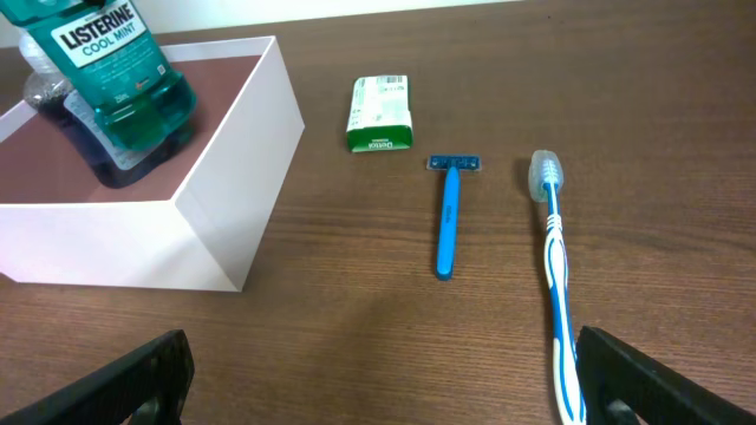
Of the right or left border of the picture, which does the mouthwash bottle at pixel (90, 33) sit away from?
Right
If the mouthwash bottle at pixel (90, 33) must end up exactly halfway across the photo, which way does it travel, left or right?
Right
